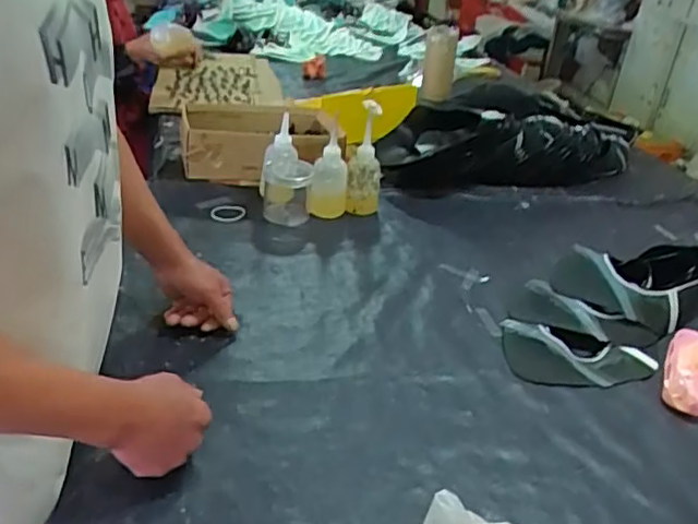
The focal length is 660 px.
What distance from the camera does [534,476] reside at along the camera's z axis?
67.6cm

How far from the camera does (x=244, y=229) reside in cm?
109.4

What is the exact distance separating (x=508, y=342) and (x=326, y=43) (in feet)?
5.307

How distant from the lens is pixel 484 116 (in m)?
1.206

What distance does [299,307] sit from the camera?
35.22 inches

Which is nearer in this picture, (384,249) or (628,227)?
(384,249)

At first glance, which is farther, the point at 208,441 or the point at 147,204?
the point at 147,204

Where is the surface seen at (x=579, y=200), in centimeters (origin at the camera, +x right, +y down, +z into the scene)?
(45.8, -12.2, 131.6)

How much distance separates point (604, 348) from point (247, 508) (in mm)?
518

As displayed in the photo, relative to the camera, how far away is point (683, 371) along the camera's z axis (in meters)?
0.803

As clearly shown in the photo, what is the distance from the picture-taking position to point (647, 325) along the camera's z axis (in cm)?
90.6

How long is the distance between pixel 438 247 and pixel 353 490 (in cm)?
54.4

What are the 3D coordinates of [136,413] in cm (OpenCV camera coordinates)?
(-17.4, 12.4, 54.4)

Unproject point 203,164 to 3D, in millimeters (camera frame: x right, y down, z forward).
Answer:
(-258, -173, 1176)

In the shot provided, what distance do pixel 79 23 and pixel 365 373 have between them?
488 mm

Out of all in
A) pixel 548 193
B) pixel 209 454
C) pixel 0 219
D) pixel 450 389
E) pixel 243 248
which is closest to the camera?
pixel 0 219

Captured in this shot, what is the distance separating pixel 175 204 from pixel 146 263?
296 millimetres

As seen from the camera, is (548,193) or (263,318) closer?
(263,318)

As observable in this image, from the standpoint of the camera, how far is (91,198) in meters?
0.542

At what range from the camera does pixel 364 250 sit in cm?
106.3

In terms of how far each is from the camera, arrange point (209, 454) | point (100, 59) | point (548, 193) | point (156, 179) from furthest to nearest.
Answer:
point (548, 193) → point (156, 179) → point (209, 454) → point (100, 59)

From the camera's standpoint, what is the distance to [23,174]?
0.458 metres

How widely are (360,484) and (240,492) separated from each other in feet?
0.379
